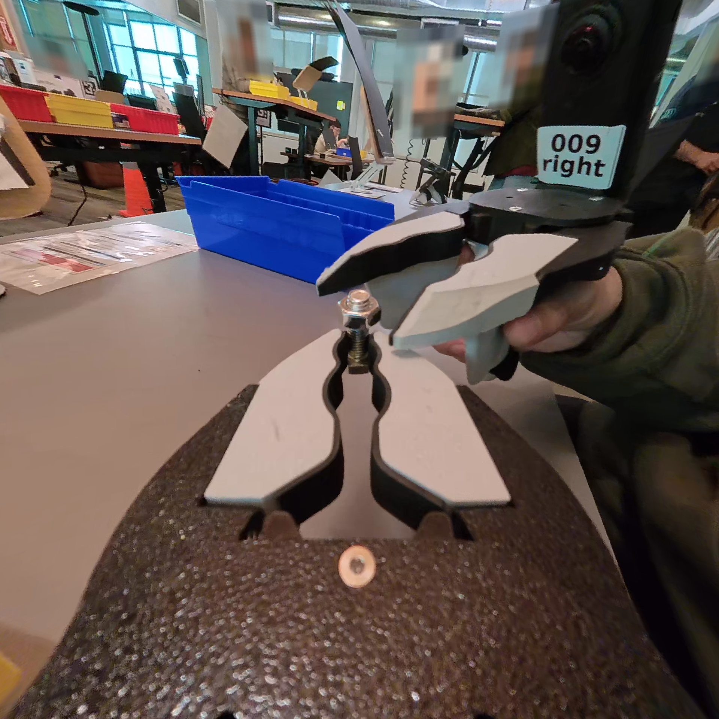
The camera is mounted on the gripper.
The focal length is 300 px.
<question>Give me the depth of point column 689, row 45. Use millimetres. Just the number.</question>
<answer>3415</answer>
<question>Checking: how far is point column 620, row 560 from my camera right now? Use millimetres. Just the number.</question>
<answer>203</answer>
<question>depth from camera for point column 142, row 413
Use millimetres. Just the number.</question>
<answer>217</answer>
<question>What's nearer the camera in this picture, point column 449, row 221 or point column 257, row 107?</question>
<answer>point column 449, row 221</answer>
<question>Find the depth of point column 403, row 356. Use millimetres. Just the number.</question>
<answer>108</answer>
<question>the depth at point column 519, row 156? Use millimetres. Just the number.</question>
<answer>2424</answer>
